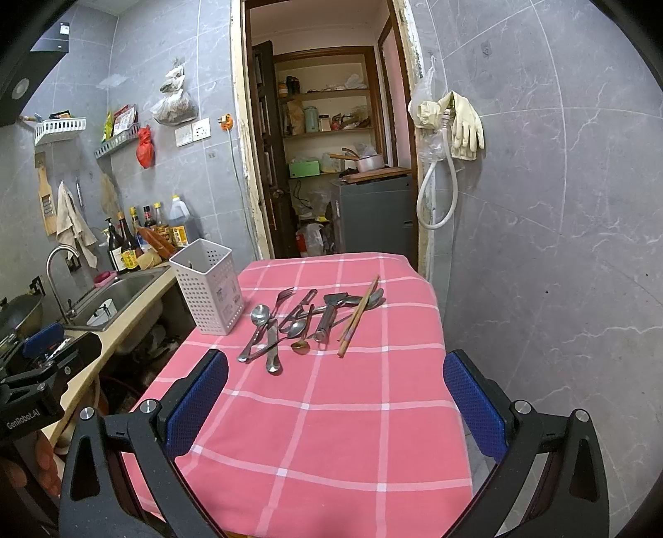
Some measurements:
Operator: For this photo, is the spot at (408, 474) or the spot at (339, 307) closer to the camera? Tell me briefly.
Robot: Closer: the spot at (408, 474)
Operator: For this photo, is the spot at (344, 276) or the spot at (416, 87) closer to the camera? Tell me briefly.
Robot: Closer: the spot at (344, 276)
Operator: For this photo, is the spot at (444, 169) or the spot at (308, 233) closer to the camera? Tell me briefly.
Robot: Closer: the spot at (444, 169)
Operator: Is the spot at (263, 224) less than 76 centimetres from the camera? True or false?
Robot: false
